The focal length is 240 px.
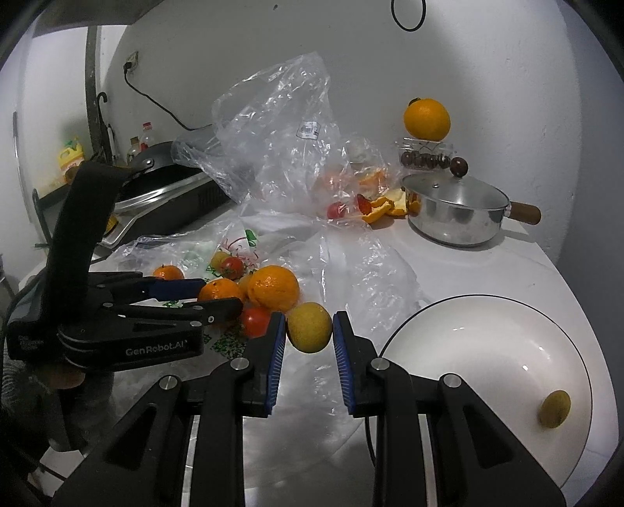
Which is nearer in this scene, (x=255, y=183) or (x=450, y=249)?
(x=450, y=249)

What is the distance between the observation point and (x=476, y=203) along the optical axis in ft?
0.960

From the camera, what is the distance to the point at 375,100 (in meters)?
0.468

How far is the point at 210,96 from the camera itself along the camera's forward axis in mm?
573

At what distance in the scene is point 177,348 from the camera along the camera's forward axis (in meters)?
0.106

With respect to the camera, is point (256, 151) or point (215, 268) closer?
point (215, 268)

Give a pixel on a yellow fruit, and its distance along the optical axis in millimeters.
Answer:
[309,327], 109 millimeters

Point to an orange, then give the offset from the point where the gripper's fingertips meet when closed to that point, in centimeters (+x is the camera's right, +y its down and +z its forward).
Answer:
[426,119], offset (21.8, -28.7, 22.4)

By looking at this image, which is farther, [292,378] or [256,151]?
[256,151]

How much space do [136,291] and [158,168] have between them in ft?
1.340

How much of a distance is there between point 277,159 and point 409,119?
27.6cm

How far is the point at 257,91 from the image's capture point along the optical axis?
0.276 metres

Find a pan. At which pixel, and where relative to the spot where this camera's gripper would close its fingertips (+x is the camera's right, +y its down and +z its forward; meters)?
(158,155), offset (-0.352, -0.271, 0.320)

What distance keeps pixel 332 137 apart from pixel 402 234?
17.2 cm

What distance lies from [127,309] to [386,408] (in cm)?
14.0

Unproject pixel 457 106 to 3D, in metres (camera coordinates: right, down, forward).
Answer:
(0.352, -0.350, 0.402)

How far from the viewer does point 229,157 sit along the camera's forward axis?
1.079 ft

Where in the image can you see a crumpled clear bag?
(273, 148)

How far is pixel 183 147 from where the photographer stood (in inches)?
16.85

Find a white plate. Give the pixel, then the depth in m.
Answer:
(488, 351), 0.136 m

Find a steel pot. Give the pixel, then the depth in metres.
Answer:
(456,211), 0.245 metres

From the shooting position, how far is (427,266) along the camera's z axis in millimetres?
251

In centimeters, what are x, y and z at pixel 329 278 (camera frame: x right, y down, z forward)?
(1.6, 1.8, 18.3)
